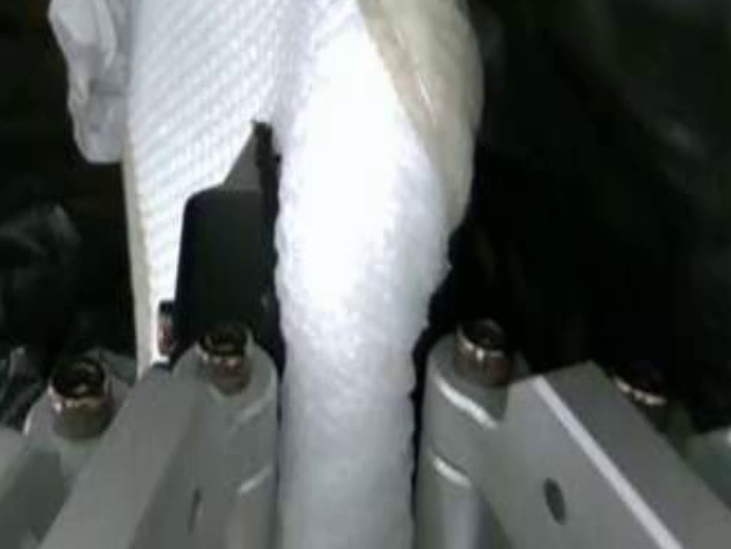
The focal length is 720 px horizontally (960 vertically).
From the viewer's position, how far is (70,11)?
20.9cm

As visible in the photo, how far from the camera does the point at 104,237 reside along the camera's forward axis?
24.2 cm

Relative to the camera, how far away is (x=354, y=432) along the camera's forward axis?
0.097 metres

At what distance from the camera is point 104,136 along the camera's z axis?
0.224m

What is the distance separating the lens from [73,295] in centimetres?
23.7

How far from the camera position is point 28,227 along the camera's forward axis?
23.1 cm

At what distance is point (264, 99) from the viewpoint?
4.94 inches

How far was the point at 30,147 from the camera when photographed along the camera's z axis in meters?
0.230

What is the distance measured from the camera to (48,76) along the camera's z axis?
22.7cm
